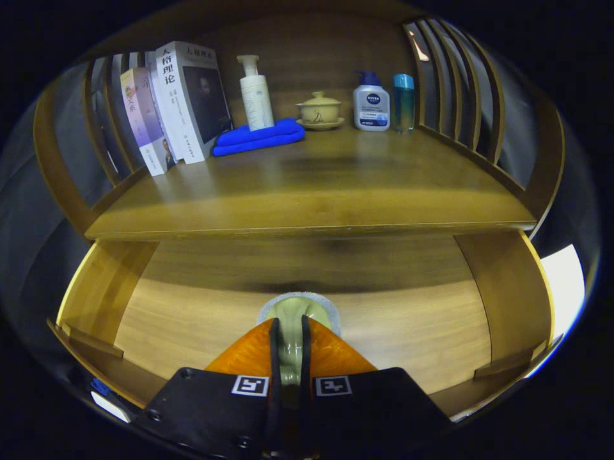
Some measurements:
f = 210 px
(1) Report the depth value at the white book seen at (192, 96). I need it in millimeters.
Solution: 202
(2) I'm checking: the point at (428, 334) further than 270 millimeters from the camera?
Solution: nope
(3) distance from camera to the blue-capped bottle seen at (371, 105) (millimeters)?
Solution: 278
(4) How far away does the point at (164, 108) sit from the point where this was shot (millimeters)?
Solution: 194
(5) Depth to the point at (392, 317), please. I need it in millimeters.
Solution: 184
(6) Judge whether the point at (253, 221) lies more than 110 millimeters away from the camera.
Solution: yep
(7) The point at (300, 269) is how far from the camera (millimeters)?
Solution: 246
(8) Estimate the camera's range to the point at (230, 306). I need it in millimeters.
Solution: 209
